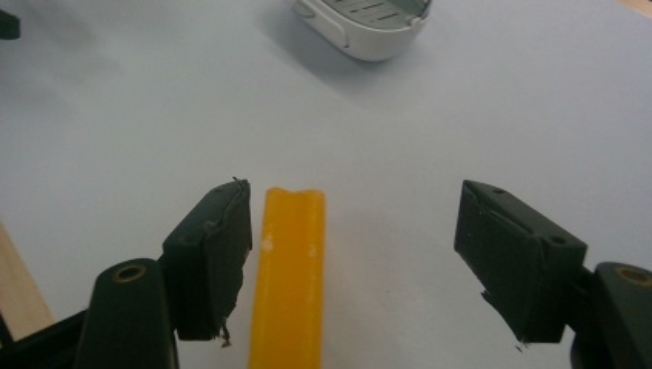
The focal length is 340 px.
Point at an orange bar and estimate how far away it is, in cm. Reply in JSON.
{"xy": [286, 328], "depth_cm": 13.4}
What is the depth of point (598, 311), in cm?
6.0
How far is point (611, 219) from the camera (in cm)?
21.8
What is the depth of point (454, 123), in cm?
25.0
